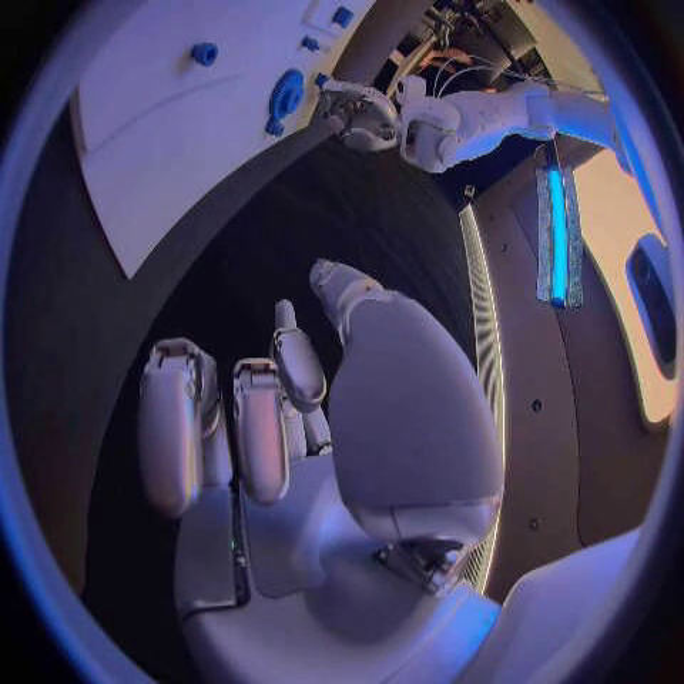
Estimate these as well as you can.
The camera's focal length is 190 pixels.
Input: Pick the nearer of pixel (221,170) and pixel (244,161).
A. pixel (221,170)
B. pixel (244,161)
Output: A.
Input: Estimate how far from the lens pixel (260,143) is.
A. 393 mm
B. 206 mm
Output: B.
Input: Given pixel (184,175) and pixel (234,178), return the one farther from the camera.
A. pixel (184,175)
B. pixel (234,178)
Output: B.
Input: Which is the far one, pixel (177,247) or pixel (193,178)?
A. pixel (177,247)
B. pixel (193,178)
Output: A.
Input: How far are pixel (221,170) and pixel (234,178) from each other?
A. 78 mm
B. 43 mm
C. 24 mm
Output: B.
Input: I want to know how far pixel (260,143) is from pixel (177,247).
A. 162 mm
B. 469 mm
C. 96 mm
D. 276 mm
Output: A.
